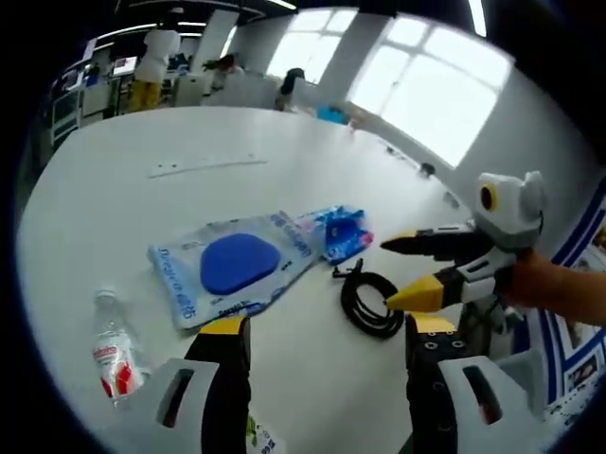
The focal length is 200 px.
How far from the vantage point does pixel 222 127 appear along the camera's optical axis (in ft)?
1.767

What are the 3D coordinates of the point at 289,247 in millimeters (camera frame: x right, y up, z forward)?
(-48, -20, 286)

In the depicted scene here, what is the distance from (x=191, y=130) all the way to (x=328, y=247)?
546 mm

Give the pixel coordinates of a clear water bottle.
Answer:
(115,350)

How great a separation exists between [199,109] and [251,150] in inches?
18.69

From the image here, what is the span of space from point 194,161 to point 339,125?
118.9 centimetres

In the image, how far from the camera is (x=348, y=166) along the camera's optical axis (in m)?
0.667

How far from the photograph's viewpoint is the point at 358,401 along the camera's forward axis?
16.6 centimetres

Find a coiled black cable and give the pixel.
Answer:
(371, 303)

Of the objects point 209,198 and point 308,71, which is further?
point 308,71

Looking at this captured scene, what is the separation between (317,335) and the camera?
0.709 ft

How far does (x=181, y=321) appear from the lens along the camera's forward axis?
14.6 centimetres

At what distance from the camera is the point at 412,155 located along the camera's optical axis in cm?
206.9

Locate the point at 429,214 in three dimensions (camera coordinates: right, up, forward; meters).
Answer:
(0.407, 0.072, 0.688)

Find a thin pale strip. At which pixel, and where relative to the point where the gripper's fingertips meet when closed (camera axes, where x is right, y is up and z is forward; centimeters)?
[203,165], offset (-25.1, 19.3, 23.2)

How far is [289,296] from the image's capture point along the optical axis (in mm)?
240

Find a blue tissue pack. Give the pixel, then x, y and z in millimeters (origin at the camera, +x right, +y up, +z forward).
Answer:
(342, 232), at (35, 2, 355)

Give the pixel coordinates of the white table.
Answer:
[141, 199]

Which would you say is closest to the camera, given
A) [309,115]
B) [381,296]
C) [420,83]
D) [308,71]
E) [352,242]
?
[381,296]

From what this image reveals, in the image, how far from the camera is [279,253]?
273mm

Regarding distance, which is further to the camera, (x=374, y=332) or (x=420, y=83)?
(x=420, y=83)

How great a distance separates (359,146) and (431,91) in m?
1.752
